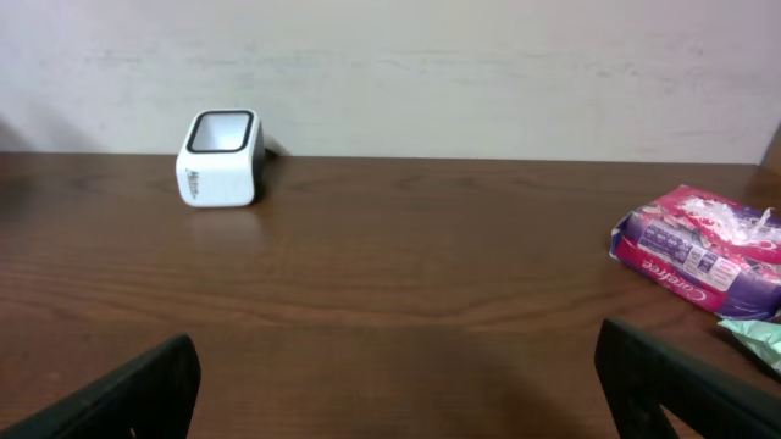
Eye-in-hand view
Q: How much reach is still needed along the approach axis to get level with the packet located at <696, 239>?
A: 22.7 cm
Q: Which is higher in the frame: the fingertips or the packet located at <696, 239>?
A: the packet located at <696, 239>
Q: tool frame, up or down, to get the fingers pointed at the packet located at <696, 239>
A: down
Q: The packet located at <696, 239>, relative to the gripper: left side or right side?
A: right
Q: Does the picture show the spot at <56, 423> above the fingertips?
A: no
